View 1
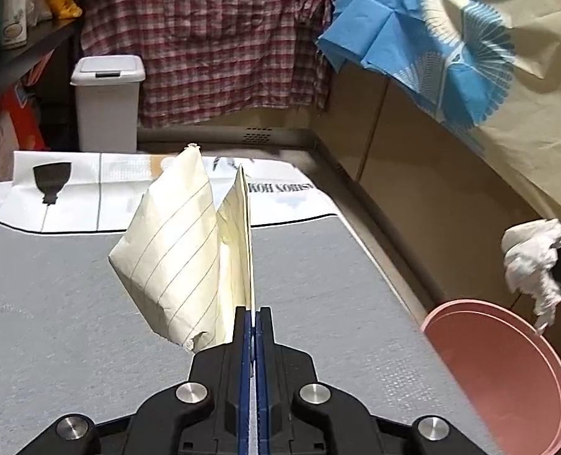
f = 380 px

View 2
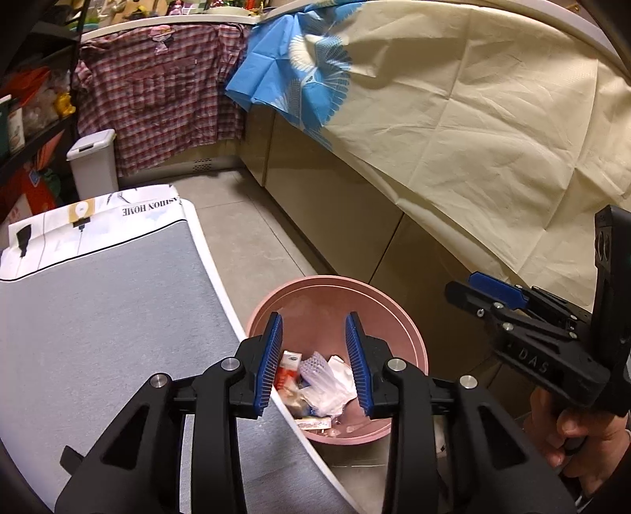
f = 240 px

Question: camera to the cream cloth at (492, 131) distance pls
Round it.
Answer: About 0.21 m from the camera.

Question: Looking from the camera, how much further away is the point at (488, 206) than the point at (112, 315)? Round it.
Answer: I'd say 0.04 m.

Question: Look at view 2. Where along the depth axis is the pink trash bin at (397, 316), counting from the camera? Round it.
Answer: Its depth is about 0.36 m.

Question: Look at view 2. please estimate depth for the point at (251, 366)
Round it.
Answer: Somewhere near 0.08 m.

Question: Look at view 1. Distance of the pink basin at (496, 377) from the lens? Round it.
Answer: It's roughly 0.49 m from the lens.

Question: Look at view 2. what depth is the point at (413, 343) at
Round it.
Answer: Its depth is about 0.33 m.

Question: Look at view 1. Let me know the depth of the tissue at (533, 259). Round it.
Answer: Maybe 0.14 m.

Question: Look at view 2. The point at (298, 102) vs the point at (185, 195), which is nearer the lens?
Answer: The point at (298, 102), I think.

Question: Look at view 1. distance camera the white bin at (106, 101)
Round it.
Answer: The white bin at (106, 101) sits about 0.86 m away.

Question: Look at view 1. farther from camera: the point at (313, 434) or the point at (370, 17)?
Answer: The point at (370, 17) is deeper.

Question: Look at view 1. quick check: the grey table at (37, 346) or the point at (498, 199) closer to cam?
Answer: The closer one is the grey table at (37, 346).

